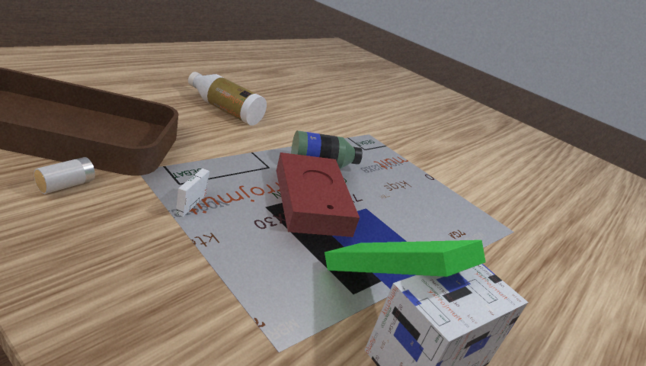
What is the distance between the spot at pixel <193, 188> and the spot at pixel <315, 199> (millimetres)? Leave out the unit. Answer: 167
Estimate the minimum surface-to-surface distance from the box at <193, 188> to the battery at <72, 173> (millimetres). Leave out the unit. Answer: 118
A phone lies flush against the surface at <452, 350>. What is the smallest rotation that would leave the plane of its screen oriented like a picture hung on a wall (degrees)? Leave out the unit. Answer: 0
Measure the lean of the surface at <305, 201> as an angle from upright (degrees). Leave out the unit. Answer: 90
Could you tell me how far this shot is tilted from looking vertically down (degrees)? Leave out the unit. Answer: 60
